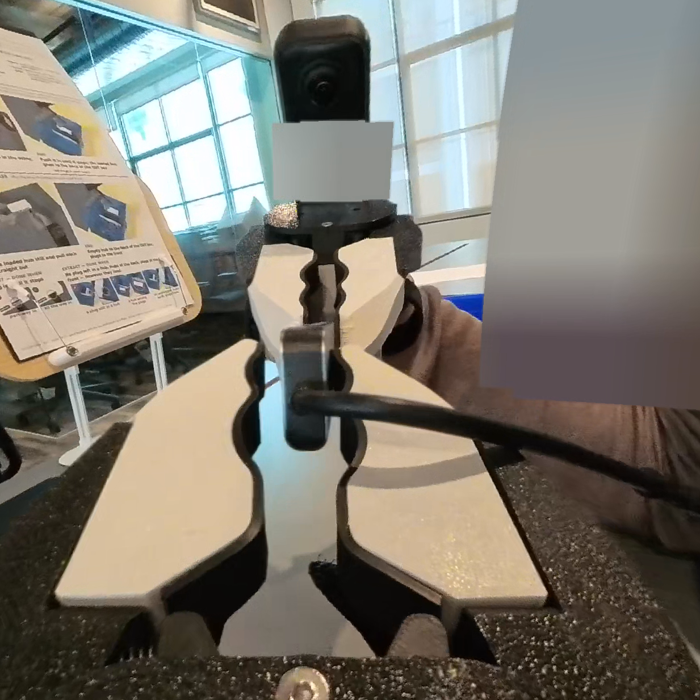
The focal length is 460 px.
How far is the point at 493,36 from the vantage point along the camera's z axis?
3.883 metres

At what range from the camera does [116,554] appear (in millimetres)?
62

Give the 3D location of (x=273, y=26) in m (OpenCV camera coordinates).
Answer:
(-0.704, -2.779, 4.133)

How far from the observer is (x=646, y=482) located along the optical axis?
14.8cm

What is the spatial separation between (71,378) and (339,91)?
1.507 feet

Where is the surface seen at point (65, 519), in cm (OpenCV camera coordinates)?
(-4.5, 2.7, 6.6)

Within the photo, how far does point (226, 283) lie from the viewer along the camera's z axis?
4330 millimetres

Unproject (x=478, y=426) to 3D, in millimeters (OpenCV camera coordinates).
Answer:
(24, 15, 91)

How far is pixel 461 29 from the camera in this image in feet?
12.977

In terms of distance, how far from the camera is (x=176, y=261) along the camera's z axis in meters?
0.680

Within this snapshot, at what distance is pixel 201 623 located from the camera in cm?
5.4

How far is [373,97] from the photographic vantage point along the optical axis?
14.268ft

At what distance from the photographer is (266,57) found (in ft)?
13.815
